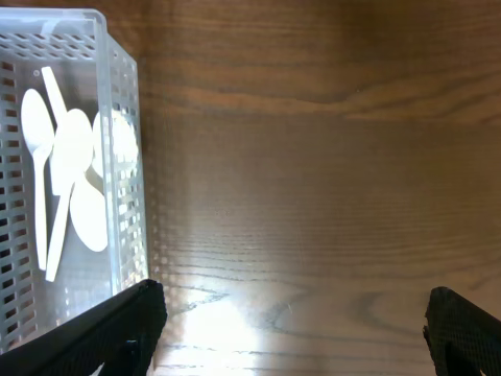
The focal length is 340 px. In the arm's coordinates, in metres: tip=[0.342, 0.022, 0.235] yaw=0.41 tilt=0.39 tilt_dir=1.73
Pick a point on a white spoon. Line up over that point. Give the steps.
White spoon: pixel (72, 150)
Going straight down, the gripper lands at: (270, 207)
Error right in the image ≈ -0.181 m
Error up in the image ≈ 0.055 m
Image right, in the arm's axes = (cos(yaw), sin(yaw)) = (cos(0.41), sin(0.41)) = (0.917, 0.399)
Image up, in the arm's axes = (-sin(yaw), cos(yaw)) = (-0.399, 0.917)
Move = error right × image right + error up × image up = -0.181 × (0.917, 0.399) + 0.055 × (-0.399, 0.917) = (-0.188, -0.022) m
New position = tip + move = (0.342, 0.022) + (-0.188, -0.022) = (0.154, 0.000) m
Distance to move = √((-0.188)² + (-0.022)²) = 0.189 m
Already lined up (within 0.02 m)? 0.189 ≥ 0.02, so no
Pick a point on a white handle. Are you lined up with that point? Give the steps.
White handle: pixel (63, 205)
Going straight down, the gripper lands at: (270, 207)
Error right in the image ≈ -0.195 m
Error up in the image ≈ 0.004 m
Image right, in the arm's axes = (cos(yaw), sin(yaw)) = (cos(0.41), sin(0.41)) = (0.917, 0.399)
Image up, in the arm's axes = (-sin(yaw), cos(yaw)) = (-0.399, 0.917)
Move = error right × image right + error up × image up = -0.195 × (0.917, 0.399) + 0.004 × (-0.399, 0.917) = (-0.180, -0.074) m
New position = tip + move = (0.342, 0.022) + (-0.180, -0.074) = (0.162, -0.052) m
Distance to move = √((-0.180)² + (-0.074)²) = 0.195 m
Lined up (within 0.02 m)? 0.195 ≥ 0.02, so no
